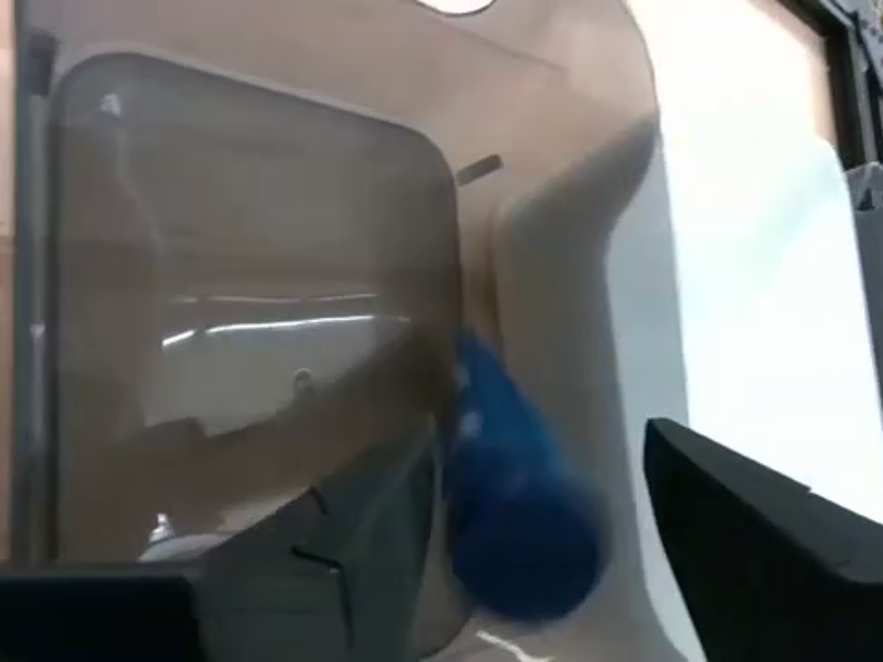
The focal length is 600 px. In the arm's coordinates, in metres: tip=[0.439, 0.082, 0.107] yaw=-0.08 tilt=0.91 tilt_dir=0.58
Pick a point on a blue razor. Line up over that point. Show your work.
Blue razor: at (510, 497)
Spot straight below the gripper: (302, 436)
Error right in the image ~ 0.000 m
Error up in the image ~ -0.011 m
Image right, in the arm's axes = (cos(yaw), sin(yaw)) = (cos(-0.08), sin(-0.08)) = (0.997, -0.080)
Image up, in the arm's axes = (-sin(yaw), cos(yaw)) = (0.080, 0.997)
Move = error right * image right + error up * image up = 0.000 * (0.997, -0.080) + (-0.011) * (0.080, 0.997) = (-0.001, -0.011) m
New position = tip + move = (0.439, 0.082) + (-0.001, -0.011) = (0.438, 0.071) m
Length of the move = sqrt((-0.001)**2 + (-0.011)**2) = 0.011 m
Lined up before moving (within 0.02 m)? 0.011 < 0.02, so yes
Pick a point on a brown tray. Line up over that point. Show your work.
Brown tray: at (245, 350)
Spot straight below the gripper: (302, 436)
Error right in the image ~ -0.018 m
Error up in the image ~ 0.024 m
Image right, in the arm's axes = (cos(yaw), sin(yaw)) = (cos(-0.08), sin(-0.08)) = (0.997, -0.080)
Image up, in the arm's axes = (-sin(yaw), cos(yaw)) = (0.080, 0.997)
Move = error right * image right + error up * image up = -0.018 * (0.997, -0.080) + 0.024 * (0.080, 0.997) = (-0.016, 0.025) m
New position = tip + move = (0.439, 0.082) + (-0.016, 0.025) = (0.423, 0.107) m
Length of the move = sqrt((-0.016)**2 + 0.025**2) = 0.030 m
Lined up before moving (within 0.02 m)? 0.030 >= 0.02, so no
